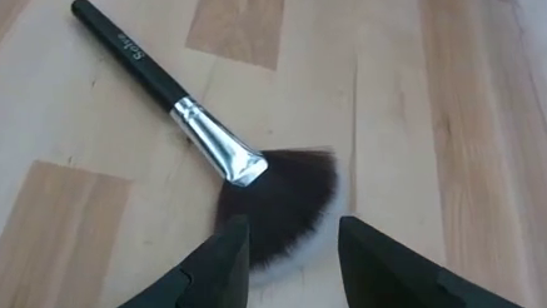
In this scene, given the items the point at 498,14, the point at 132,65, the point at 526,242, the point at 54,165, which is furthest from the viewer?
the point at 498,14

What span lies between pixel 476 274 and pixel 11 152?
19.8 cm

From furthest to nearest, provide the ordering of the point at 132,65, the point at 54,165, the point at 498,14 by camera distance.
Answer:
the point at 498,14 > the point at 132,65 > the point at 54,165

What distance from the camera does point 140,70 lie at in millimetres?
171

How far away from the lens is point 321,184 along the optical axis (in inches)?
7.03

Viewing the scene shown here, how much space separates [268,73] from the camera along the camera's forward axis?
0.202m

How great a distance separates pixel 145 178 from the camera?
6.25 inches

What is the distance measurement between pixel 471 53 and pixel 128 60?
0.660 ft

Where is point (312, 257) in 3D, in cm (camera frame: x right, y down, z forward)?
(1.5, 4.1, 16.4)

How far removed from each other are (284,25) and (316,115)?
0.057 metres

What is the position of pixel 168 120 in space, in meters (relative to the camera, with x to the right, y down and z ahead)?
(-0.045, -0.014, 0.173)

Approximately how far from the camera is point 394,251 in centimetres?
8.4

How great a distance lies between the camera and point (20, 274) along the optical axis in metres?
0.131

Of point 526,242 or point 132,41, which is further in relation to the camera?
point 526,242

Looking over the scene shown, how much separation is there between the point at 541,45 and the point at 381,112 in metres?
0.150

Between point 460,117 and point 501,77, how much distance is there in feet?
0.171

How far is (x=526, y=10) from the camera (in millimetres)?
293

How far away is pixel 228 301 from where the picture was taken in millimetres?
71

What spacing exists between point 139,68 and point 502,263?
0.602ft

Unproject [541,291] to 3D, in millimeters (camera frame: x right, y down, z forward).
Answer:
(121, 62, 187)

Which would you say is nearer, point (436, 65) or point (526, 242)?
point (526, 242)

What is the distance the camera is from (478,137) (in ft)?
0.728

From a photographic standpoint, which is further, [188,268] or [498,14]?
[498,14]
